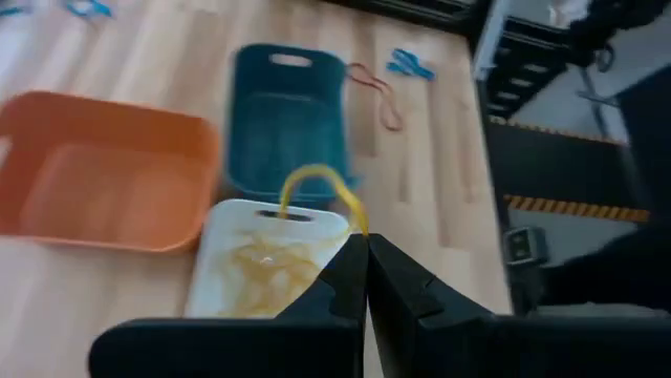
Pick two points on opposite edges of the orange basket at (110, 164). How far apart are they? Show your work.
Real size ≈ 15.0 cm
Edges: (97, 246), (113, 103)
Size in the image = √((113 - 97)² + (246 - 103)²) = 144 px
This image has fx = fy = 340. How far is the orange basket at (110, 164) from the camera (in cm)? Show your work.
Depth = focal length · real size / size in the image = 340 · 15.0 / 144 = 35.4 cm
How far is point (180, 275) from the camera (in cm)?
36.4
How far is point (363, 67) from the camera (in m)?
0.552
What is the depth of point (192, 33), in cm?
50.6
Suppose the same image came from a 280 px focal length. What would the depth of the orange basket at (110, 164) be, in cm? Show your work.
Depth = focal length · real size / size in the image = 280 · 15.0 / 144 = 29.2 cm
